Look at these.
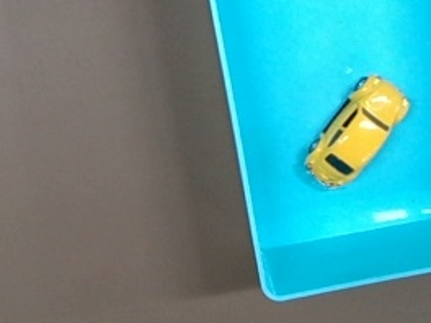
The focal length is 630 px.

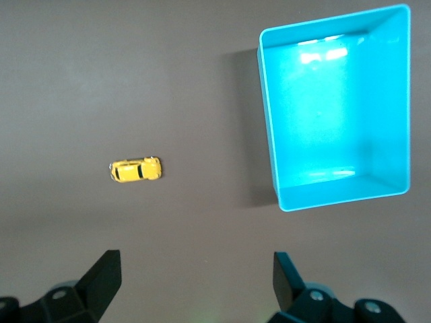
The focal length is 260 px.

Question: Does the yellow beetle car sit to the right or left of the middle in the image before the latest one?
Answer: right

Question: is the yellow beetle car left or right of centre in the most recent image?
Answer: left

